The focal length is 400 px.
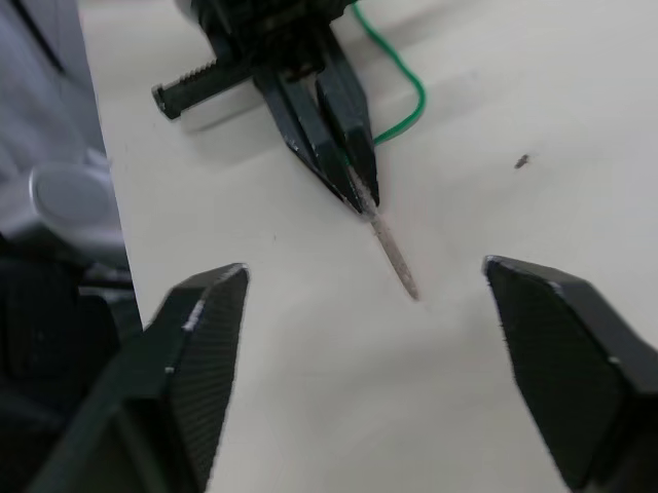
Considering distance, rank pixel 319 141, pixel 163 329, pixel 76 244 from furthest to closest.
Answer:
pixel 76 244 > pixel 319 141 > pixel 163 329

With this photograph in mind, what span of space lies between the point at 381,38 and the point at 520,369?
180 millimetres

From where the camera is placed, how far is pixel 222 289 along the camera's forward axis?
8.2cm

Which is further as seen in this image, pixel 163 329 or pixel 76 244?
pixel 76 244

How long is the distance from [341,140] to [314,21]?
5.4 cm

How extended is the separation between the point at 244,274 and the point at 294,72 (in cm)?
10.4

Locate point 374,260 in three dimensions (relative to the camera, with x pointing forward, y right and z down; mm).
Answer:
(157, 18, 7)

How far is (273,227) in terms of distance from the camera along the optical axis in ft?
0.562

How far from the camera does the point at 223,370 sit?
78 millimetres

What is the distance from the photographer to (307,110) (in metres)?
0.162

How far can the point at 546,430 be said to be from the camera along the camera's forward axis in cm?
7.5

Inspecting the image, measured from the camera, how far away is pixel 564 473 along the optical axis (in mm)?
71

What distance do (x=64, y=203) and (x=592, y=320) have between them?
45.2 cm

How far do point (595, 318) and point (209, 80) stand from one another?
164 mm

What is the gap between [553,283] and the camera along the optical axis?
0.074 m

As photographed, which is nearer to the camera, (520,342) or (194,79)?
(520,342)

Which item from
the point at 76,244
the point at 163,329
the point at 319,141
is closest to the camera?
the point at 163,329

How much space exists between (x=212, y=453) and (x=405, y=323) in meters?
0.086

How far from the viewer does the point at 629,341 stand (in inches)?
2.45

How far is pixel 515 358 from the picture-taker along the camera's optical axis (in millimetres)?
88

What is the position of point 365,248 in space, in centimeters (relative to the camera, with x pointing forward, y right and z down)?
(16.0, 1.4, 0.2)

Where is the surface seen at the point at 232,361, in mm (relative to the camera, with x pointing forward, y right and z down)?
(86, -21, 25)

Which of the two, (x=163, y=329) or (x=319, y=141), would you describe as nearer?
(x=163, y=329)
